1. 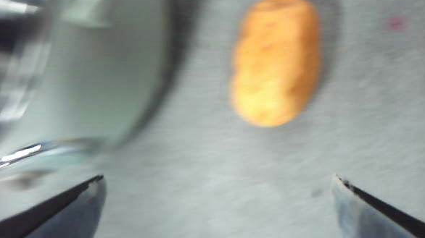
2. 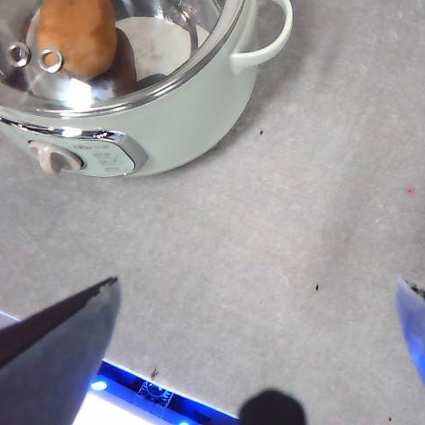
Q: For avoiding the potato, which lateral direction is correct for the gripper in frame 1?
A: Left
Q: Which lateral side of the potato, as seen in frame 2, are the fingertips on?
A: Right
